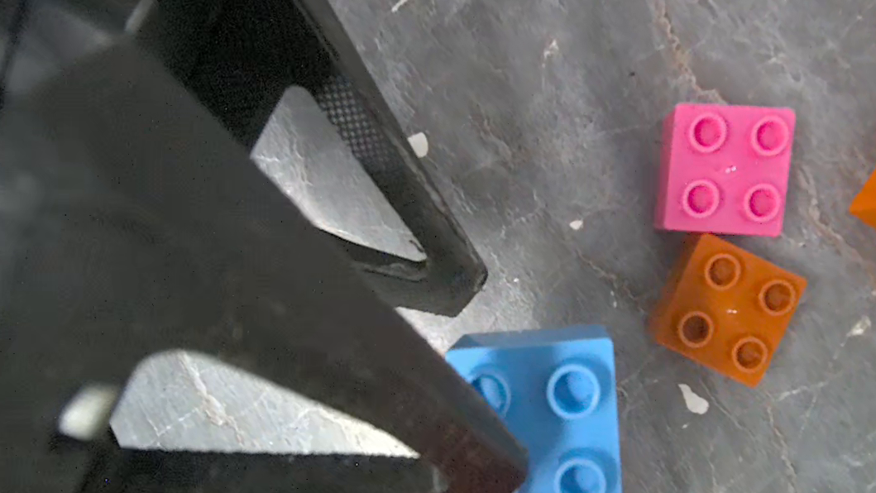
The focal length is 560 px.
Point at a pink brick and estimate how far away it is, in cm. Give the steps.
Position in the image: (725, 145)
Edge pixels: (662, 163), (789, 175)
Span in the image = sqrt((789 - 662)^2 + (175 - 163)^2) = 128 px
Physical span ≈ 3.4 cm
Distance = focal length * physical span / span in the image = 560 * 3.4 / 128 = 14.9 cm
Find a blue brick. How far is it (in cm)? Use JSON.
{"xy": [543, 375], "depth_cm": 10.3}
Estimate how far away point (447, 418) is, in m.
0.08
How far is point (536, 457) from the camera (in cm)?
10.4
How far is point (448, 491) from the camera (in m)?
0.09
